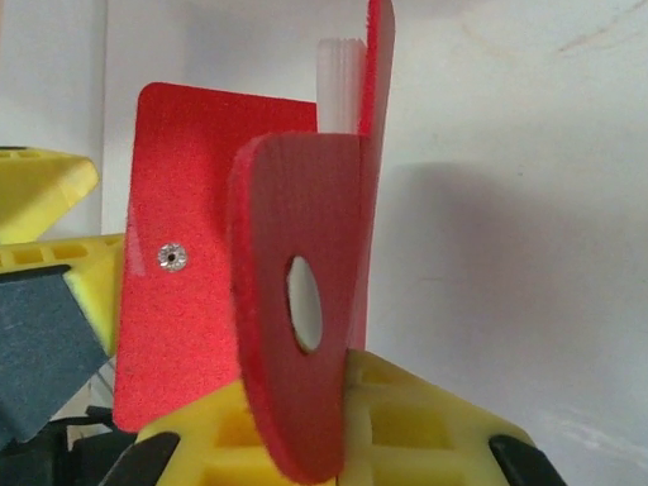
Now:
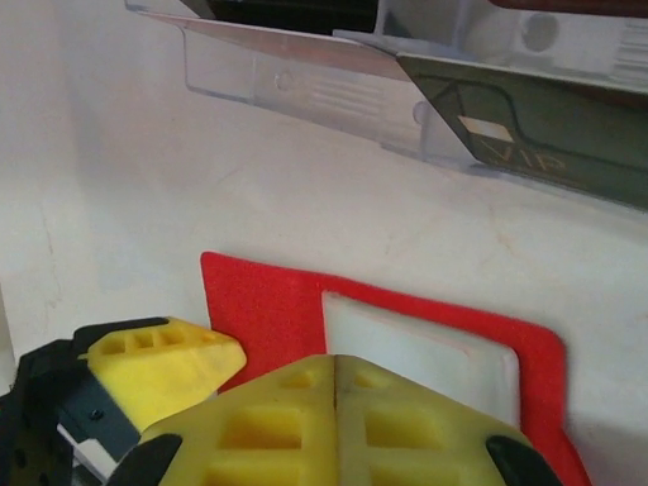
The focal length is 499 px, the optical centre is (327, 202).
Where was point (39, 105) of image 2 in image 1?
[159, 61]
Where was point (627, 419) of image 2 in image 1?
[546, 146]
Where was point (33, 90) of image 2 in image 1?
[156, 50]
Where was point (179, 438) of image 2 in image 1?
on the gripper
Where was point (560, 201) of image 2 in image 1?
out of view
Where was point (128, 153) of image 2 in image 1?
[215, 73]
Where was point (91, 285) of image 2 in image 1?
hidden
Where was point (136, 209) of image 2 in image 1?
hidden
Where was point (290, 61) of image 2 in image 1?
out of view
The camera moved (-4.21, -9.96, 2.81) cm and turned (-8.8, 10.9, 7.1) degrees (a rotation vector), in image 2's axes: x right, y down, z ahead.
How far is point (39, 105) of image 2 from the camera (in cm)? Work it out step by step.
Match in image 1: (159, 61)
Lens distortion: small
Corrected for the turn = (159, 61) rotated by (8.8, -10.9, -7.1) degrees = (6, -12)
Disparity in y = -12 - 105 = -117 px
Pixels from centre = -12 - 202 = -214 px
Depth = (focal length * move down - pixels from centre * move ahead) / disparity = (499 * (-9.96) - (-214) * 2.81) / (-117) = (-4970.04 - (-601.34)) / (-117) = -4368.7 / (-117) = 37.3 cm
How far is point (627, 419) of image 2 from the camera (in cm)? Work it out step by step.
Match in image 1: (546, 146)
Lens distortion: small
Corrected for the turn = (546, 146) rotated by (8.8, -10.9, -7.1) degrees = (433, 52)
Disparity in y = 52 - 419 = -367 px
Pixels from centre = 52 - 202 = -150 px
Depth = (focal length * move down - pixels from centre * move ahead) / disparity = (499 * (-9.96) - (-150) * 2.81) / (-367) = (-4970.04 - (-421.5)) / (-367) = -4548.54 / (-367) = 12.4 cm
